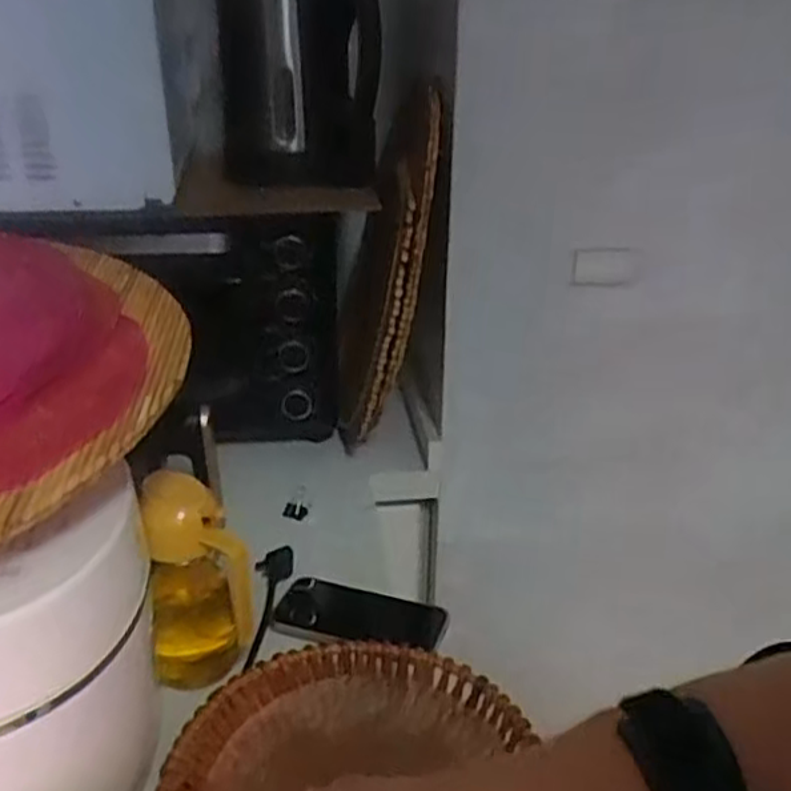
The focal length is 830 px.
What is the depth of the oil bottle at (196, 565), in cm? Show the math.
Edges: (182, 471), (203, 688)
Actual size ≈ 18.2 cm
Size in the image = √((203 − 182)² + (688 − 471)²) = 218 px
Depth = focal length × actual size ÷ size in the image = 830 × 18.2 ÷ 218 = 69.3 cm
